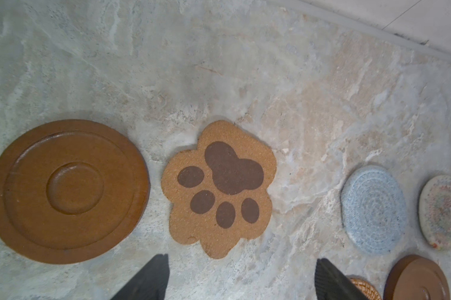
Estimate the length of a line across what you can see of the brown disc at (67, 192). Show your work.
Real size ~ 10.8 cm
Edges: (35, 128), (99, 254)
Apparent size = sqrt((99 - 35)**2 + (254 - 128)**2) = 141 px
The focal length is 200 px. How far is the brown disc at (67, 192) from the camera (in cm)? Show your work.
Depth = focal length * real size / apparent size = 200 * 10.8 / 141 = 15.3 cm
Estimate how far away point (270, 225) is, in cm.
22.1
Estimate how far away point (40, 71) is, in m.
0.170
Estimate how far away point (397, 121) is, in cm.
29.5
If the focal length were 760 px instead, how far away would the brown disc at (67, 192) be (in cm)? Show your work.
Depth = focal length * real size / apparent size = 760 * 10.8 / 141 = 58.2 cm
